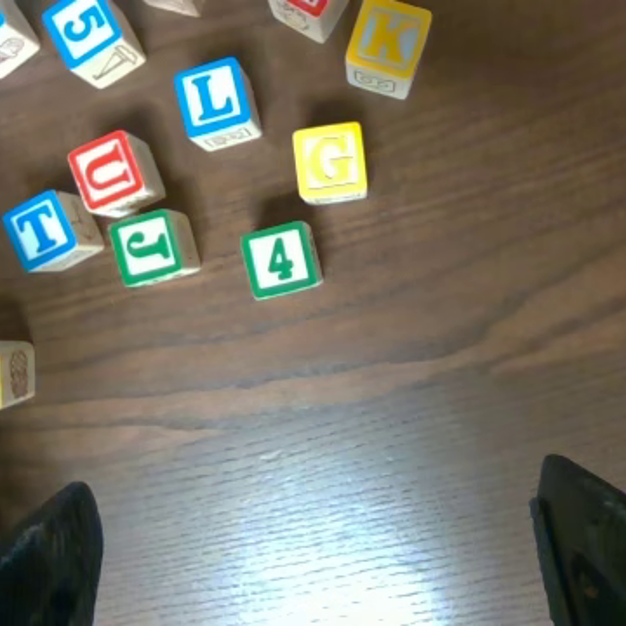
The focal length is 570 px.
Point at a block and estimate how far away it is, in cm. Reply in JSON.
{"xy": [388, 70], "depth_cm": 24.2}
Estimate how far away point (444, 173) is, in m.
0.27
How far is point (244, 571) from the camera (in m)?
0.30
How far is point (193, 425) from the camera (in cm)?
29.6
